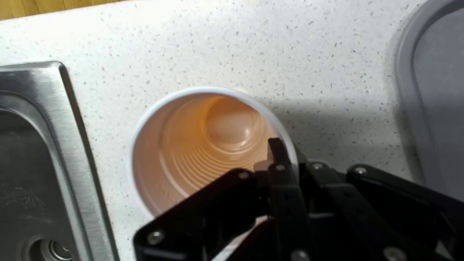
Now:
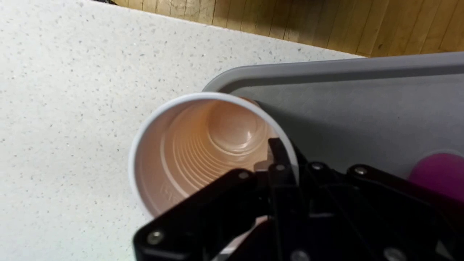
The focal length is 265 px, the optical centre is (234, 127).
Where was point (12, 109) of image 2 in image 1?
hidden
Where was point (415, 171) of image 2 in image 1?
out of view
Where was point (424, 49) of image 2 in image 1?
out of view
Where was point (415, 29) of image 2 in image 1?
out of view
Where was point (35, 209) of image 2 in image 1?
hidden
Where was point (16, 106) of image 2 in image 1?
hidden
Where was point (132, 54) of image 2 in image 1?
[299, 25]
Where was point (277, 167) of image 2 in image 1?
on the gripper
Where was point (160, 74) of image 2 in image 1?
[335, 38]
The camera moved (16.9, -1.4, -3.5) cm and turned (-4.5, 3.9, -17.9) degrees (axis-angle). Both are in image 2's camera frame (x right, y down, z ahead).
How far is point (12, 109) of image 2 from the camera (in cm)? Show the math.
In image 1: hidden, so can't triangulate
Depth: about 29.1 cm
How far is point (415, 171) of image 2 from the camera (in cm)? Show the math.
In image 1: out of view, so can't triangulate
Depth: about 26.0 cm
